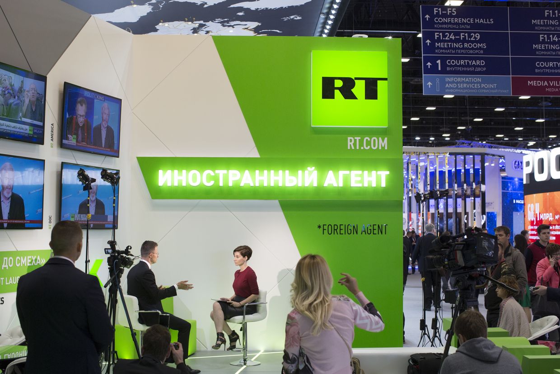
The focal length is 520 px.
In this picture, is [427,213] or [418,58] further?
[427,213]

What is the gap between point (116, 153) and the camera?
5809 millimetres

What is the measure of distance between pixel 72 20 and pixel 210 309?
339 cm

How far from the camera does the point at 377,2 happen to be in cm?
1213

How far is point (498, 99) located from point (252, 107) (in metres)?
15.1

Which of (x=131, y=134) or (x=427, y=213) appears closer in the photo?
(x=131, y=134)

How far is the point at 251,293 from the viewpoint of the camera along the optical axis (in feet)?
18.4

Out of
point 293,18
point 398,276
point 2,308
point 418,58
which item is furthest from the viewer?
point 418,58

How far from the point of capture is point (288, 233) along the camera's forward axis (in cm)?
599

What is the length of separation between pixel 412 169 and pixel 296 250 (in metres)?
11.9

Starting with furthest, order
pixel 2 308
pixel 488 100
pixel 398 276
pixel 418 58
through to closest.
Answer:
pixel 488 100 → pixel 418 58 → pixel 398 276 → pixel 2 308

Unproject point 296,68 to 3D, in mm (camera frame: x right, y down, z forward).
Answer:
(196, -1377, 6074)

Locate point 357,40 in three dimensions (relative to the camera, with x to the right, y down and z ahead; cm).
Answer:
(90, -170, 608)

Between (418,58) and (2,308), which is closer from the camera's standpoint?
(2,308)

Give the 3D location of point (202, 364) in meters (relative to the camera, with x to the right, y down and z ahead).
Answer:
(-0.79, 1.80, 5.31)

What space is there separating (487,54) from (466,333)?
5.46m

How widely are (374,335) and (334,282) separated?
0.75 m

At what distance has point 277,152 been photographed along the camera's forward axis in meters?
6.04

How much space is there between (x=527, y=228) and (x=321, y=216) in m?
9.93

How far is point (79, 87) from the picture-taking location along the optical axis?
17.2ft

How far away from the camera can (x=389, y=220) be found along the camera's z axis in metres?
5.98

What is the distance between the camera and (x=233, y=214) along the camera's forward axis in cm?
599

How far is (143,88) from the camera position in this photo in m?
6.07
